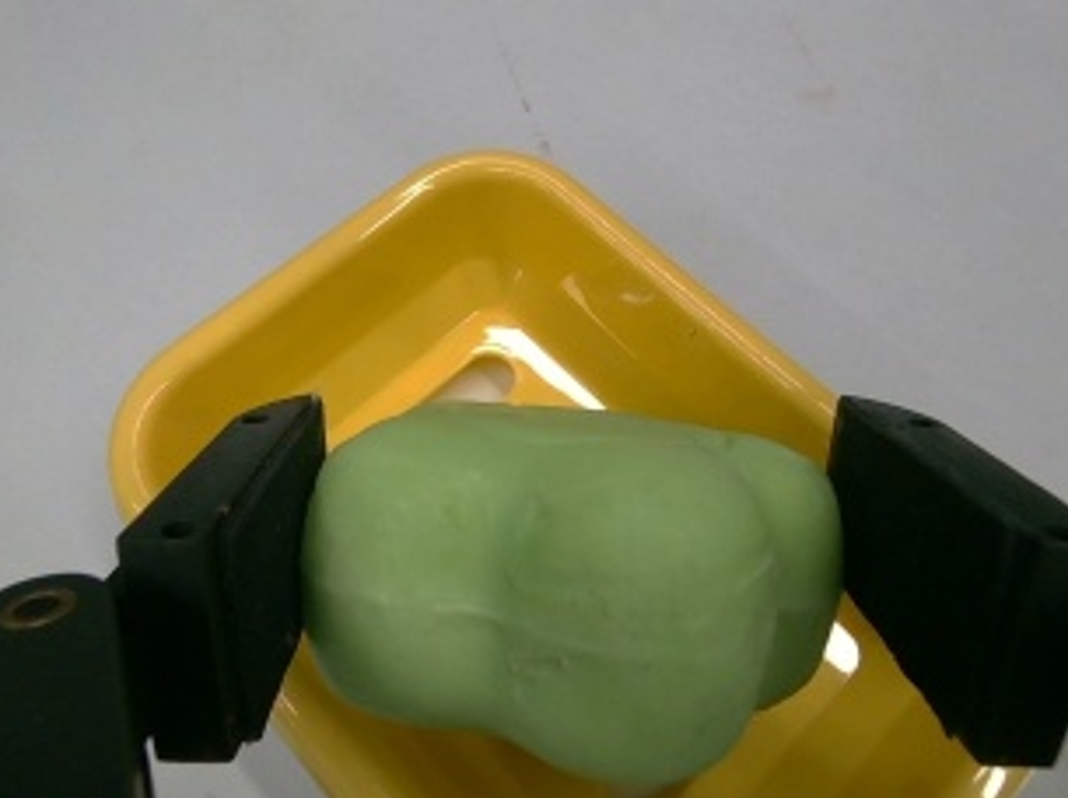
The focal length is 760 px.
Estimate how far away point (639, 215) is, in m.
0.176
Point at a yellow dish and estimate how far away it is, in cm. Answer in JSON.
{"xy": [295, 369], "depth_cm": 13.7}
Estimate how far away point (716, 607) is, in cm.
6.5
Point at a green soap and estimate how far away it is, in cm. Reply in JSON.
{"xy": [576, 586], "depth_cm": 6.6}
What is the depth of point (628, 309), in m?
0.135
